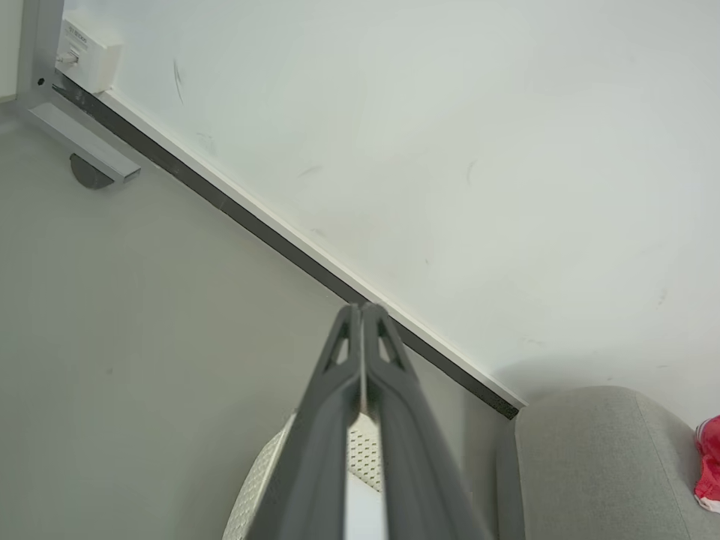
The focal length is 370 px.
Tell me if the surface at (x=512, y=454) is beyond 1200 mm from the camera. no
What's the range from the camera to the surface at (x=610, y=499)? 498 mm
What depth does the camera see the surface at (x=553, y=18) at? 474 mm
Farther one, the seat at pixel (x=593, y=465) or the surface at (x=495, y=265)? the surface at (x=495, y=265)
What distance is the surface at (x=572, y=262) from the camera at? 650 mm
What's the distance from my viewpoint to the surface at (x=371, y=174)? 636 mm
